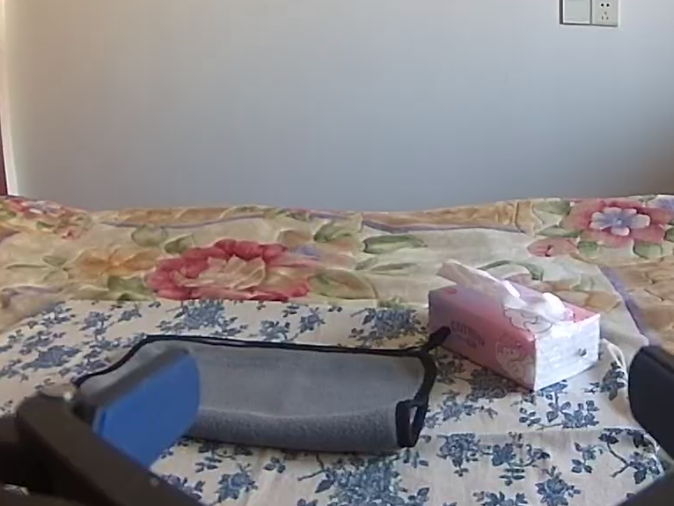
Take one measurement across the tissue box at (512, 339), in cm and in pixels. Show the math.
True size: about 17.5 cm
Endpoints: (429, 327), (598, 353)
Size in pixels = sqrt((598 - 429)^2 + (353 - 327)^2) = 171 px
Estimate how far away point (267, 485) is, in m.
0.431
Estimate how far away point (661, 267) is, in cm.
94.7
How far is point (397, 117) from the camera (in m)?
1.937
